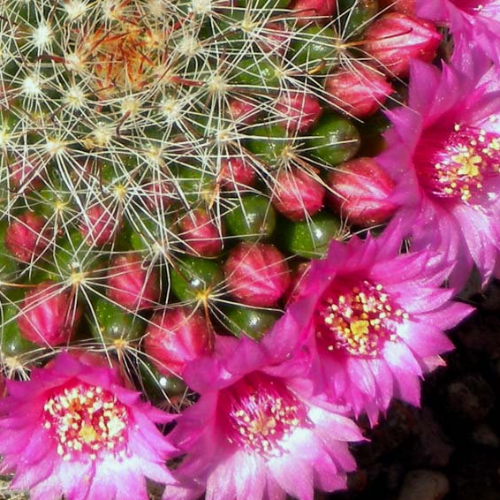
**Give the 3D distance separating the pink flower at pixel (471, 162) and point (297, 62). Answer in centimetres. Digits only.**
1.4

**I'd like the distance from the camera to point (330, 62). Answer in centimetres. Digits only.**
9.0

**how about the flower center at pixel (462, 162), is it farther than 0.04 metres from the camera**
Yes

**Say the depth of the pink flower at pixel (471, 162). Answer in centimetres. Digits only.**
9.3

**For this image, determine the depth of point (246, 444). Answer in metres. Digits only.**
0.093

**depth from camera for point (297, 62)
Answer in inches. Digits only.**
3.6

